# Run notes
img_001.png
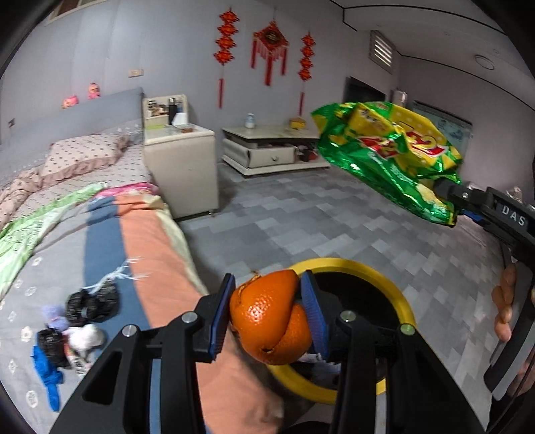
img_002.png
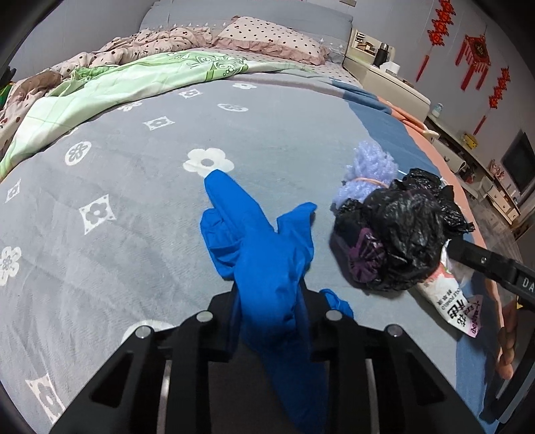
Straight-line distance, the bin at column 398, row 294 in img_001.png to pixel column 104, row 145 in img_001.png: 1835 millimeters.
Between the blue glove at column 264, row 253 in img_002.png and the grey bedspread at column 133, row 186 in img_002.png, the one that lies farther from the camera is the grey bedspread.
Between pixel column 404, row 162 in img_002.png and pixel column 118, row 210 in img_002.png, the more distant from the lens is pixel column 404, row 162 in img_002.png.
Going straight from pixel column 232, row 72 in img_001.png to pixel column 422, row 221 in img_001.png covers 2739 millimeters.
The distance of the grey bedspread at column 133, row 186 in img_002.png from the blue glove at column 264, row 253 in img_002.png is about 131 millimeters.
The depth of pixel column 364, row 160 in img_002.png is 152 millimeters.
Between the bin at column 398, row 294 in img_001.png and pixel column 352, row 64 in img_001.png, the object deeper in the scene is pixel column 352, row 64 in img_001.png.
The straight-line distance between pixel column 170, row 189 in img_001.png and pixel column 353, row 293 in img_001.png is 1202 millimeters.
